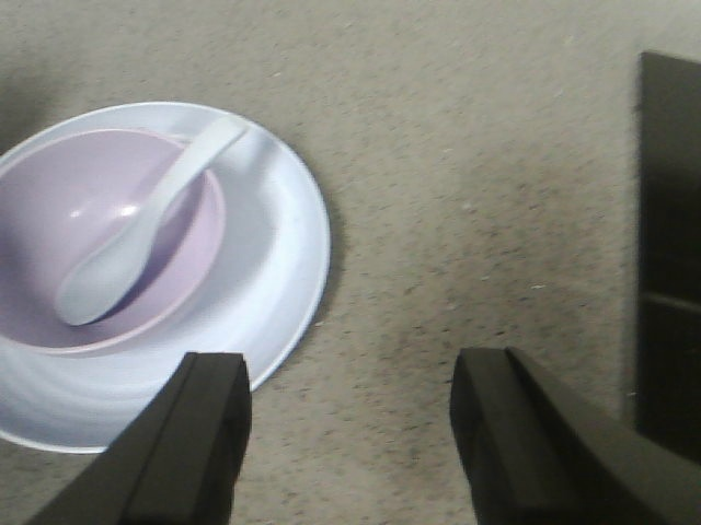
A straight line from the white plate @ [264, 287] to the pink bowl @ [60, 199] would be 13.3 centimeters long.
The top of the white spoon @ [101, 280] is 7.8 centimeters above the countertop.
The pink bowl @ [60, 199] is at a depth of 32.9 centimeters.
